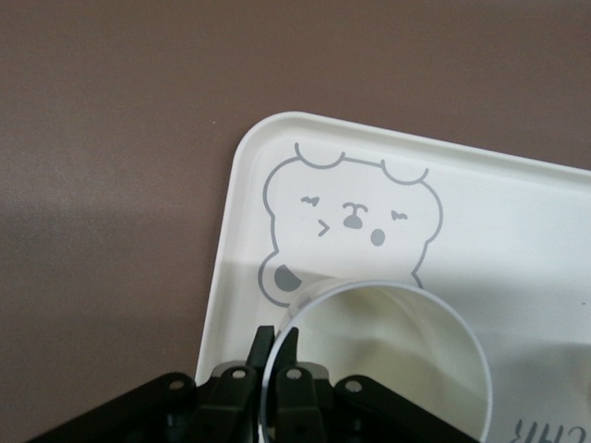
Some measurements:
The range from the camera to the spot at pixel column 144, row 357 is 18.8 cm.
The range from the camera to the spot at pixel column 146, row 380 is 18.8 cm.
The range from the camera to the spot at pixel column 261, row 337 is 15.1 cm.
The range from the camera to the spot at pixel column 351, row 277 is 19.9 cm.
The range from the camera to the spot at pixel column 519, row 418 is 20.5 cm.
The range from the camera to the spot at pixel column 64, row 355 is 18.4 cm.
